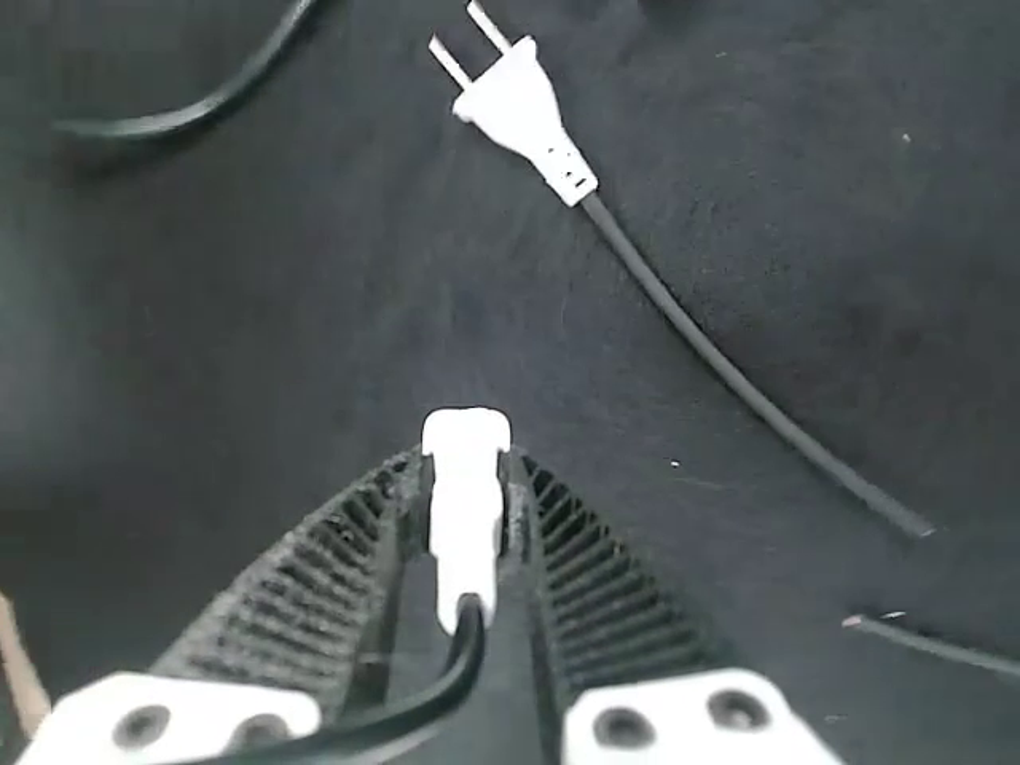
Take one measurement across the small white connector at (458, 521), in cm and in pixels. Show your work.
Actual span ≈ 1.2 cm
Endpoints: (429, 521), (502, 521)
Span in pixels = 502 - 429 = 73 px
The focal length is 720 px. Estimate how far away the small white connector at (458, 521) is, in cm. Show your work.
Distance from the camera = focal length * actual span / span in pixels = 720 * 1.2 / 73 = 11.8 cm
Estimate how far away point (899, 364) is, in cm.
20.3
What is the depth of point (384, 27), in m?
0.192
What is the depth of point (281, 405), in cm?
21.6
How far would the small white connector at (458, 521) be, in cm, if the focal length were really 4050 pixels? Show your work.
Distance from the camera = focal length * actual span / span in pixels = 4050 * 1.2 / 73 = 66.6 cm
